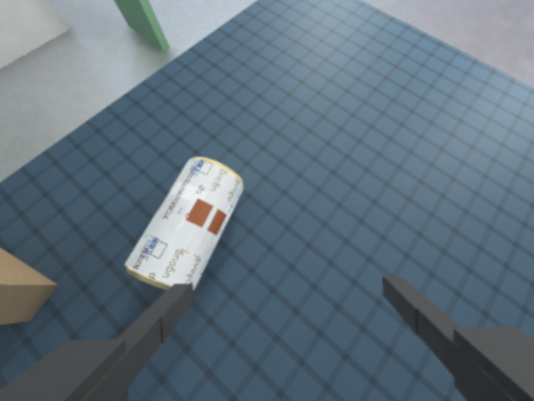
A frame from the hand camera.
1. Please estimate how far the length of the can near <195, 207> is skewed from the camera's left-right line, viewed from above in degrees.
67 deg.
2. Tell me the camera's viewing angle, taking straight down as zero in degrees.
19 deg.
